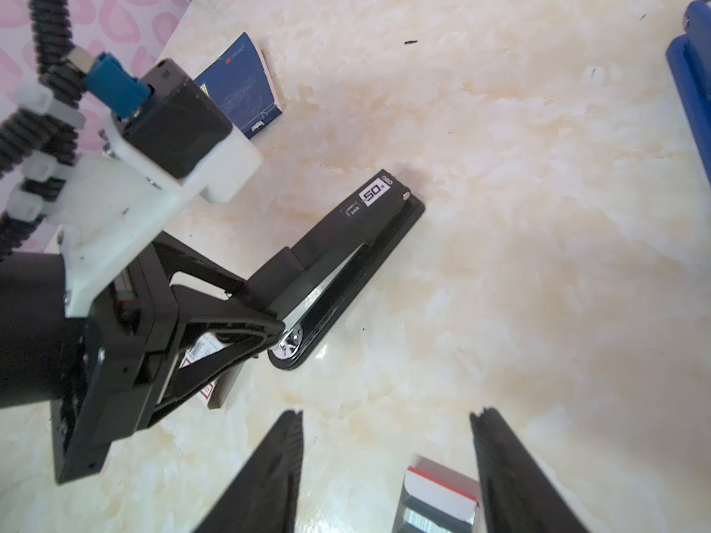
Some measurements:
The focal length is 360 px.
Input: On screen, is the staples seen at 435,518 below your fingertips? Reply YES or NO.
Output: YES.
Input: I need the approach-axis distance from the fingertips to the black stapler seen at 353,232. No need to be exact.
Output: 6 inches.
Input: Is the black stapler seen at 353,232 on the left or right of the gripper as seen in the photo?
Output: Confirmed: left.
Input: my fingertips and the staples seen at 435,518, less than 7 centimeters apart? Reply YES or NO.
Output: NO
